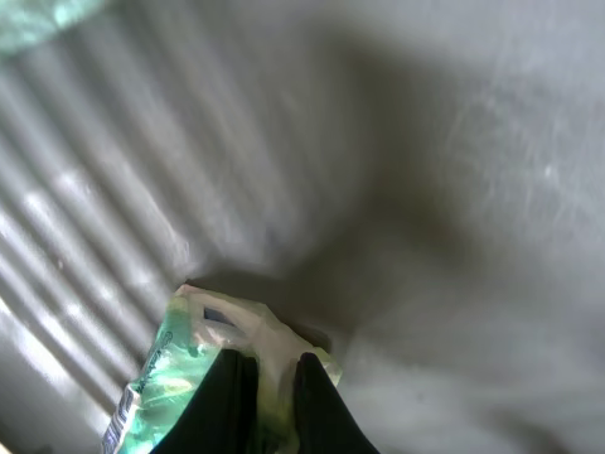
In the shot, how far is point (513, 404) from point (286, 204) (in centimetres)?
7.8

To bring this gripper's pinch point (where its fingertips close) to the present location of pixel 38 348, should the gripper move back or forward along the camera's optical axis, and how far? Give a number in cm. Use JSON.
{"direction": "forward", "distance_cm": 2.4}

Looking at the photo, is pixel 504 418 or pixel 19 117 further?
pixel 504 418

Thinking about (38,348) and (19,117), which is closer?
(19,117)

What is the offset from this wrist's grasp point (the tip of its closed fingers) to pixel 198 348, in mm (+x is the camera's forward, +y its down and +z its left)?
(0, -5, 15)

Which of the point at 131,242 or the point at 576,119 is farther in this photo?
the point at 131,242

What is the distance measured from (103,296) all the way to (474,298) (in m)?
0.095

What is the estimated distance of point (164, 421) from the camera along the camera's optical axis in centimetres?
9.7

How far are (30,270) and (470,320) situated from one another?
0.115m

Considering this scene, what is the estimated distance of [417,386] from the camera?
11.0 cm

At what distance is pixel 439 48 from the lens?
0.242 ft

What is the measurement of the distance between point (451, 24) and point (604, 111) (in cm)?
3.1

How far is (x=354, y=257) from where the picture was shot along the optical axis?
9.5 centimetres

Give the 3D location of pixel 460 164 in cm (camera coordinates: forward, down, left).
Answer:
(8.3, -1.2, -3.1)

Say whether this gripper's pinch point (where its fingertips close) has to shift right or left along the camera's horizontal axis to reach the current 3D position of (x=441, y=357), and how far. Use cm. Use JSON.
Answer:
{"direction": "right", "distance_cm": 4.4}

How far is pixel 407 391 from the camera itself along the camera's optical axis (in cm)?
11.1

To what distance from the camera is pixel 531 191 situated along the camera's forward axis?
8.4 centimetres

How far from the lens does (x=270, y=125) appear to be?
0.083 meters

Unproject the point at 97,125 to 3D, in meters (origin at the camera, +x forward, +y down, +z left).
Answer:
(0.086, -0.022, 0.045)

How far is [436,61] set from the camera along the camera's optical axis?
75mm

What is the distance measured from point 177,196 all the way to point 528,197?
2.91 inches

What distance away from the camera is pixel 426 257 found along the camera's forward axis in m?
0.093

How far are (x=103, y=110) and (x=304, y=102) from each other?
43 millimetres

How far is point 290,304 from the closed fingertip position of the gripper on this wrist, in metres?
0.018

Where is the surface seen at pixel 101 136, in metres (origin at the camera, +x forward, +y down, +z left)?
(0.087, -0.020, 0.045)
